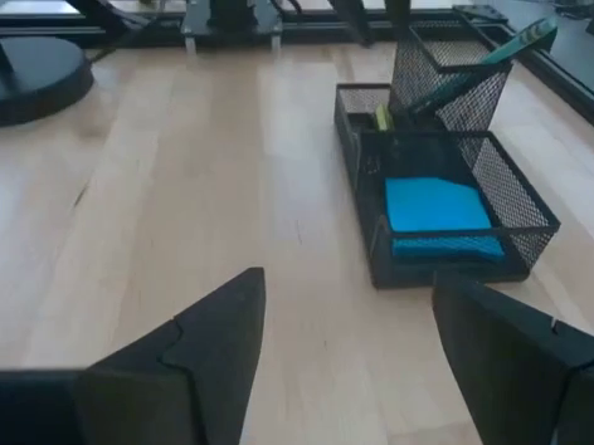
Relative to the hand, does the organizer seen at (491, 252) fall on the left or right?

Right.

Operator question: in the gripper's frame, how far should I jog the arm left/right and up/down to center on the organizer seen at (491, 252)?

Right: 99 millimeters, then down: 50 millimeters.

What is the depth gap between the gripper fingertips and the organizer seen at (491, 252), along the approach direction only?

Roughly 137 millimeters.

